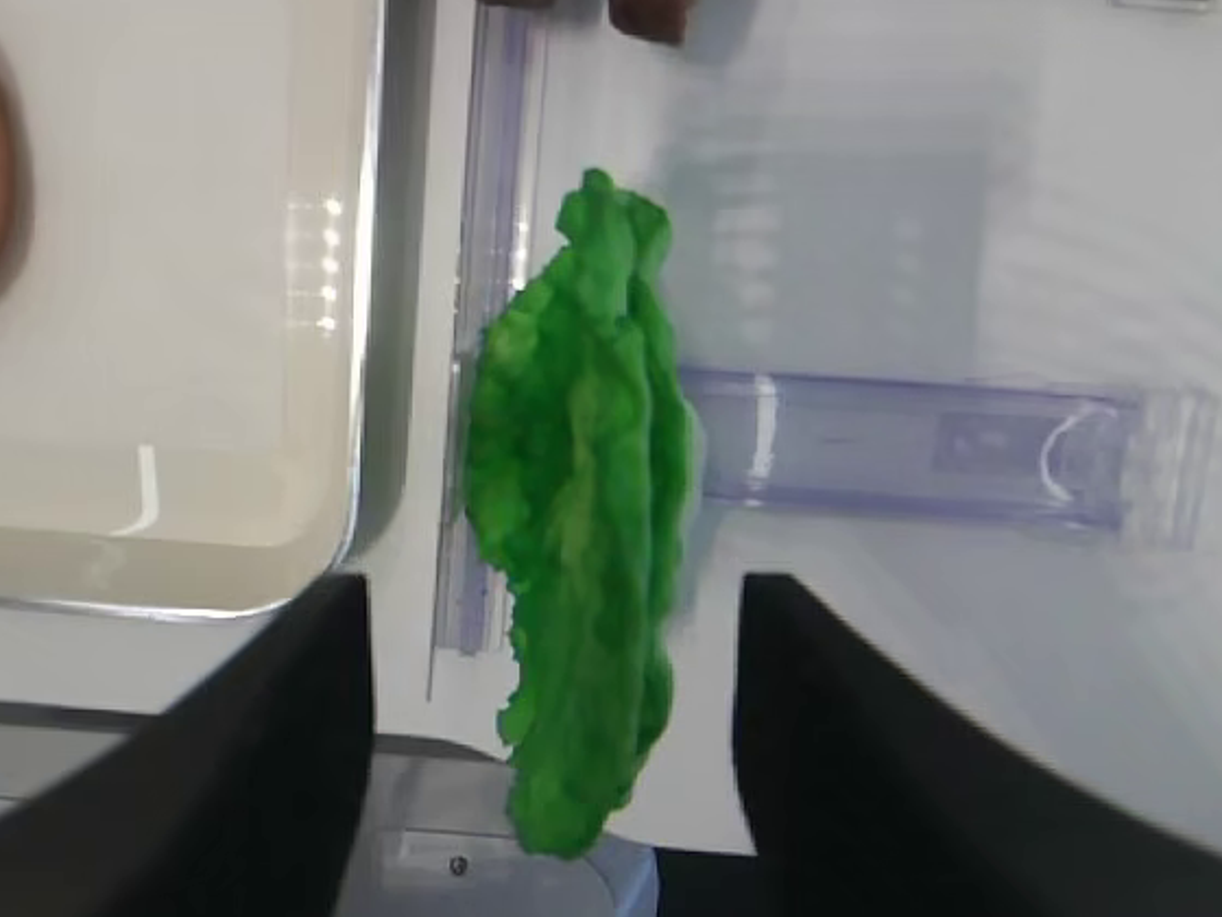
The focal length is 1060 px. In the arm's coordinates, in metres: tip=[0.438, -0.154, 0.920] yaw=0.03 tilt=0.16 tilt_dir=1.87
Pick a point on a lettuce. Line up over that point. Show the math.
Lettuce: pixel (583, 527)
Going straight down, the gripper lands at: (564, 516)
Offset right in the image ≈ 0.003 m
Offset up in the image ≈ -0.001 m
Image right, in the arm's axes = (cos(yaw), sin(yaw)) = (cos(0.03), sin(0.03)) = (1.000, 0.030)
Image up, in the arm's axes = (-sin(yaw), cos(yaw)) = (-0.030, 1.000)
Move = offset right × image right + offset up × image up = 0.003 × (1.000, 0.030) + (-0.001) × (-0.030, 1.000) = (0.003, -0.001) m
Target = tip + move = (0.438, -0.154) + (0.003, -0.001) = (0.441, -0.155) m
Distance to move = √(0.003² + (-0.001)²) = 0.003 m
Lined up to begin with (within 0.02 m)? 0.003 < 0.02, so yes
